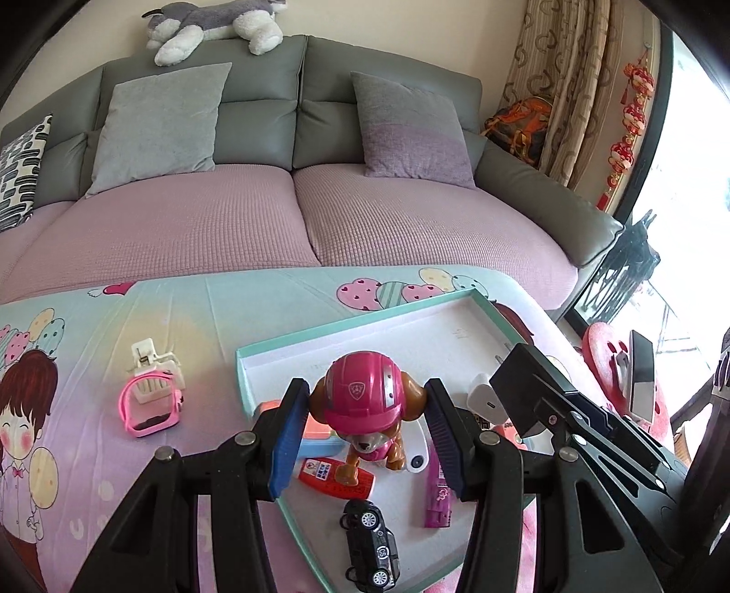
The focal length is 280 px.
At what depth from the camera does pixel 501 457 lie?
65mm

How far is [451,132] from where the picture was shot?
2.469 ft

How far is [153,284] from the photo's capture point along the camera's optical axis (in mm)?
285

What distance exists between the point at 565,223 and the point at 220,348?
966 millimetres

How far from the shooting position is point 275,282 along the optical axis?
12.96 inches

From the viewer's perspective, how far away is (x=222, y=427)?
0.20 meters

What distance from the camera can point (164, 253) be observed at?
0.34 meters

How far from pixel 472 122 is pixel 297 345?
1.21 metres

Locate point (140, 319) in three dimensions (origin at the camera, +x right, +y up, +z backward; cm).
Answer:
(-24.9, -0.6, -24.0)

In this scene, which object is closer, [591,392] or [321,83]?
[591,392]

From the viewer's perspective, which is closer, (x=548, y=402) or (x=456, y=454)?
(x=456, y=454)

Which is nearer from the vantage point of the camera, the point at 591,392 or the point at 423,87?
the point at 591,392

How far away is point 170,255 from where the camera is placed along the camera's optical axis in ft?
1.11

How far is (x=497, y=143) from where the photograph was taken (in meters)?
1.03

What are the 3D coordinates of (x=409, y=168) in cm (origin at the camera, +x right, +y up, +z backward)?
(13.3, 41.9, -72.2)

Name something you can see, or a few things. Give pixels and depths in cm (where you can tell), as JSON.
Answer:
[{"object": "toy car", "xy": [371, 545], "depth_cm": 13.1}, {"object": "counter", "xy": [219, 301], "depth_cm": 28.7}, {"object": "tray", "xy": [355, 319], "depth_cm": 27.0}, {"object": "white clip", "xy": [152, 366], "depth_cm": 17.1}, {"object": "red bottle", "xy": [336, 477]}, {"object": "pink watch", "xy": [146, 405], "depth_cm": 18.5}]

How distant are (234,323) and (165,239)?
0.24m

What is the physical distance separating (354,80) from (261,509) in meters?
1.02
